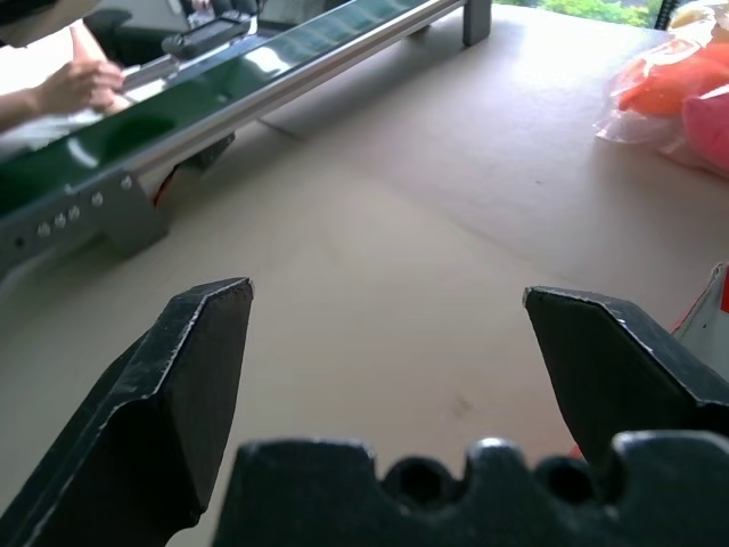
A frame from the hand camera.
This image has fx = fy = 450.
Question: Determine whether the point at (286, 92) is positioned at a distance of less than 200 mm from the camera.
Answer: Nope.

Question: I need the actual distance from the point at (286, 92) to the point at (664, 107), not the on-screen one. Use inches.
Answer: Estimated: 10.8 in.

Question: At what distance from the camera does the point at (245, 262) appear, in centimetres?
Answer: The point at (245, 262) sits about 30.8 cm away.

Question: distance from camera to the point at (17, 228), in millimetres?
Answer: About 274 mm from the camera.

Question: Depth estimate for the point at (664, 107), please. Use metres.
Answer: The point at (664, 107) sits about 0.296 m away.

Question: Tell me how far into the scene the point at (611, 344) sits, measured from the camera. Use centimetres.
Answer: Looks like 7.1 cm.

